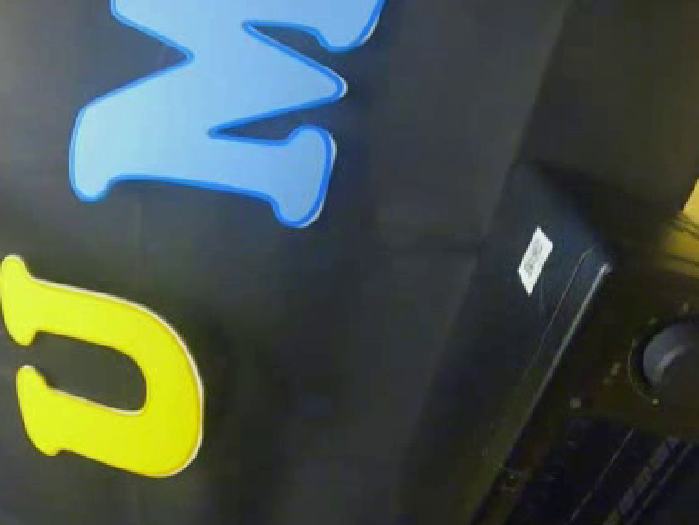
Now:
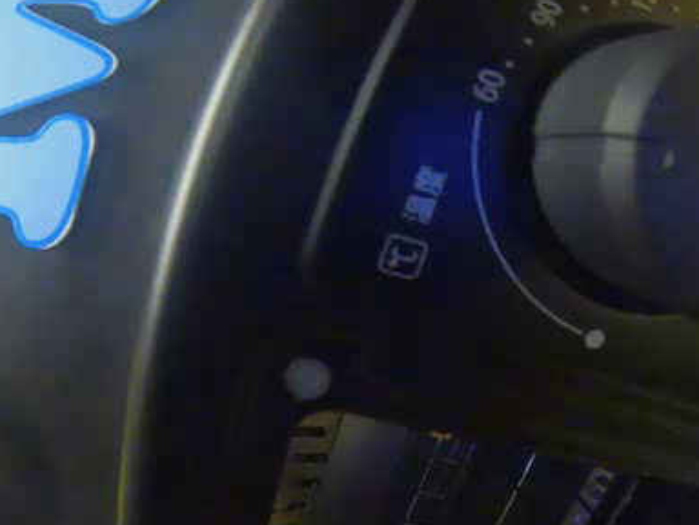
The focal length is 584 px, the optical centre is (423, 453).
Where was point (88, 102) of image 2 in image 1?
[327, 117]
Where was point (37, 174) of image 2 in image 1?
[290, 171]
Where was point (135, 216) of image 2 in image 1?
[376, 212]
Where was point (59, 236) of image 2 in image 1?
[311, 219]
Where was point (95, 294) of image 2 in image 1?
[342, 265]
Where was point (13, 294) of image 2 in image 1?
[272, 260]
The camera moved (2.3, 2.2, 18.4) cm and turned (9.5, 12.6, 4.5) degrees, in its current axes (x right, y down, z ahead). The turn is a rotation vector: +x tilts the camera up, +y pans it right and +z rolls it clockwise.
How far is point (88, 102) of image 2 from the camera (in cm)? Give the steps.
In image 1: (327, 117)
Lens distortion: too large to triangulate
Estimated depth ≈ 29.1 cm
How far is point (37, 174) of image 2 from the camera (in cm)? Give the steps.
In image 1: (290, 171)
Lens distortion: too large to triangulate
Estimated depth ≈ 30.9 cm
